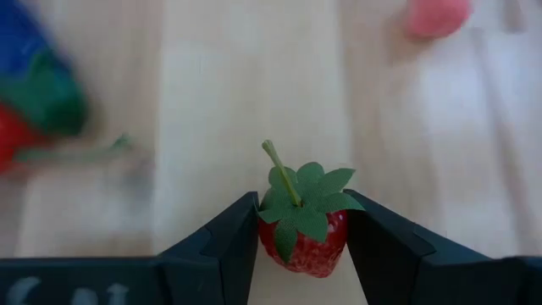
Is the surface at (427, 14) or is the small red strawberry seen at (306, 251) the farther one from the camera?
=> The surface at (427, 14), I'd say.
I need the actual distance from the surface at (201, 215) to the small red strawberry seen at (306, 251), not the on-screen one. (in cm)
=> roughly 5.0 cm
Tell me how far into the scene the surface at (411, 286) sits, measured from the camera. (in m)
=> I'd say 0.060 m.
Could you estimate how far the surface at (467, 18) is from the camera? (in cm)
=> 14.0 cm from the camera.
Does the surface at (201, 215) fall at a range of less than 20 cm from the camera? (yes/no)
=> Yes.
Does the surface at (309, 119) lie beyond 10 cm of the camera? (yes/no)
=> Yes.
